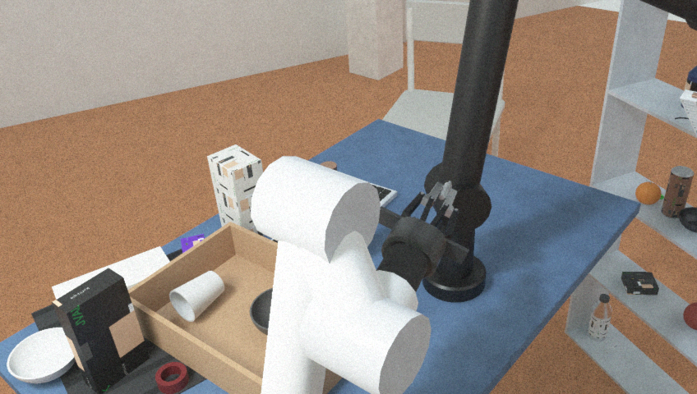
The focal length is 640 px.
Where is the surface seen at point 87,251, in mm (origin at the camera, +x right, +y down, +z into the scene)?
(-1107, 232, 2734)

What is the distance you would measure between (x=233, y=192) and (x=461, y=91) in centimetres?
51.1

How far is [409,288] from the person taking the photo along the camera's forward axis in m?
0.707

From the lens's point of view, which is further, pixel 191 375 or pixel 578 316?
pixel 578 316

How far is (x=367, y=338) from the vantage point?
0.623 m

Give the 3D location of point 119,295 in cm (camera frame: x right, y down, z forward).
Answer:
(-34.9, 15.1, 98.3)

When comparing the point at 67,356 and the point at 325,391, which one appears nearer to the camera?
the point at 325,391

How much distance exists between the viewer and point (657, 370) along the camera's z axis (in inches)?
79.19

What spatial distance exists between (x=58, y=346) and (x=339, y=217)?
0.706 m

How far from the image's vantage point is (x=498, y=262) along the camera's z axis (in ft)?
4.042

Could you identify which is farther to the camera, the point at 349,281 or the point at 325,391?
the point at 325,391

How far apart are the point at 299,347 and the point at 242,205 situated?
0.610 metres

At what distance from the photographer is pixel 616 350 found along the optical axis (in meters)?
2.091

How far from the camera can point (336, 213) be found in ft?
2.077

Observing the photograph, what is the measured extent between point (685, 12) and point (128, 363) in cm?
99.0

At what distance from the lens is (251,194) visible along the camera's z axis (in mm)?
1280

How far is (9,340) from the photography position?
1.134 m
